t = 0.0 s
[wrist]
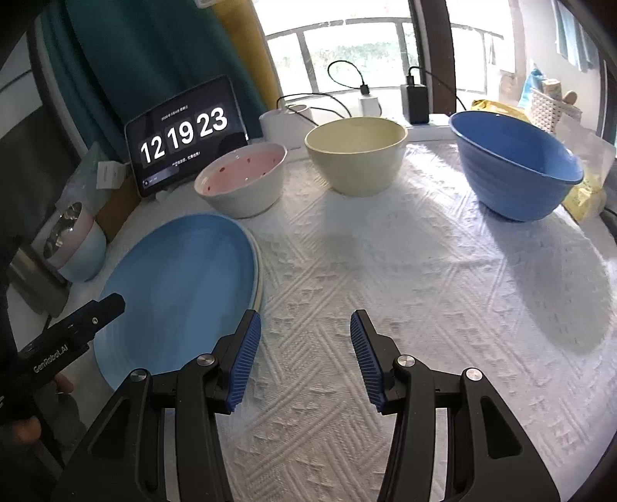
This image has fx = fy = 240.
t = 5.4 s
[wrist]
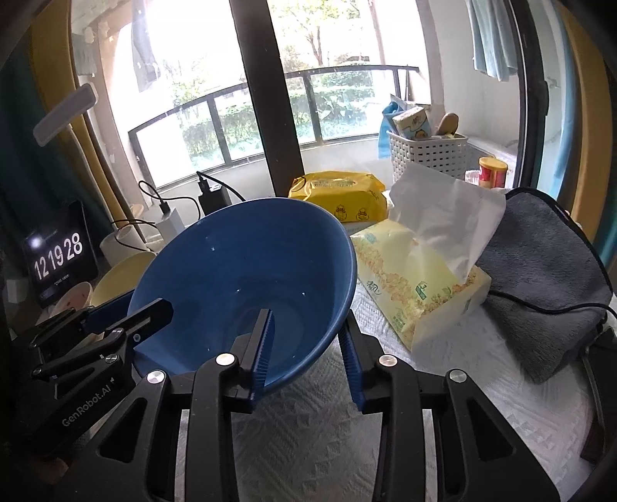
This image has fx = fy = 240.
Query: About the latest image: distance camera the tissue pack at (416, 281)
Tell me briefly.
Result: About 16.7 centimeters.
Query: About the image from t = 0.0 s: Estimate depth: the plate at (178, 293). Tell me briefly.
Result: The depth is 21.4 centimeters.
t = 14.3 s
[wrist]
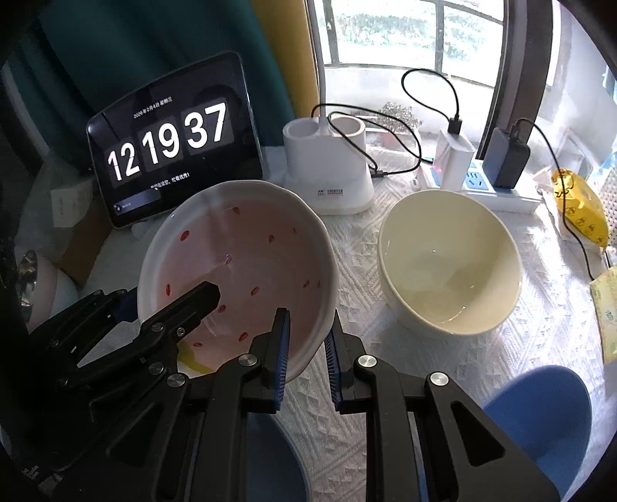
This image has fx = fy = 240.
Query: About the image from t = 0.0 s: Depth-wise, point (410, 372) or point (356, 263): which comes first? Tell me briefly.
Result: The closer one is point (410, 372).
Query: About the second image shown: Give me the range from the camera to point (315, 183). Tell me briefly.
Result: Depth: 31.5 centimeters.
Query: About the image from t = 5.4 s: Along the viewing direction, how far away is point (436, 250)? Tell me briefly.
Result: The depth is 17.2 centimeters.
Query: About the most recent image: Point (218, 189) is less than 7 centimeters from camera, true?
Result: nope
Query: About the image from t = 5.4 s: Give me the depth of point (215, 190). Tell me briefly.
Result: I'd say 31.4 centimeters.
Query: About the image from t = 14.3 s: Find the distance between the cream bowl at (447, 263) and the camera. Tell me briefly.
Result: Its depth is about 19.2 centimeters.
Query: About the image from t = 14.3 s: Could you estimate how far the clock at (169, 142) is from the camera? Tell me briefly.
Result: Around 23.4 centimeters.
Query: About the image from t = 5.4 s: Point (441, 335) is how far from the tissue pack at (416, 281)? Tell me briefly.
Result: Around 6.0 centimeters, point to point.
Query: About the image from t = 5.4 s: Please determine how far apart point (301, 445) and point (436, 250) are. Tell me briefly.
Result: Estimated: 18.2 centimeters.
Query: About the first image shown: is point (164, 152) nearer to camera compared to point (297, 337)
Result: nope
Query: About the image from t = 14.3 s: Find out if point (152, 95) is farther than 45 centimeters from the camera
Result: nope
